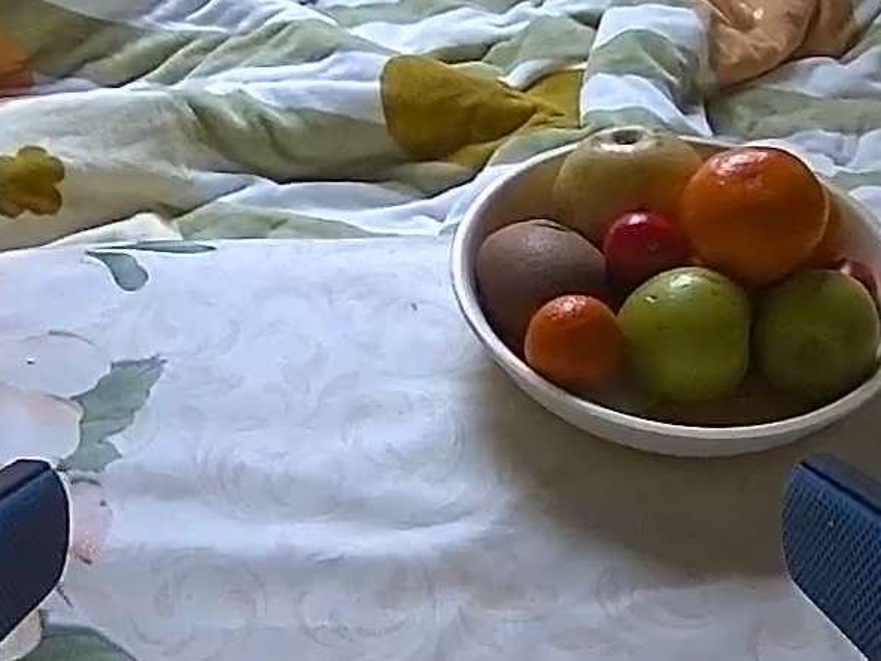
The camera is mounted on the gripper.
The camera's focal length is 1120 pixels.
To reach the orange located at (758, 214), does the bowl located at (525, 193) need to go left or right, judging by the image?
Right
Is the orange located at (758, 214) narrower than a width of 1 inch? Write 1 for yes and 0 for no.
0
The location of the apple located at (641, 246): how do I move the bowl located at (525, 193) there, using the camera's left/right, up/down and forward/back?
Right by 1.6 inches; down by 0.9 inches; back by 3.0 inches
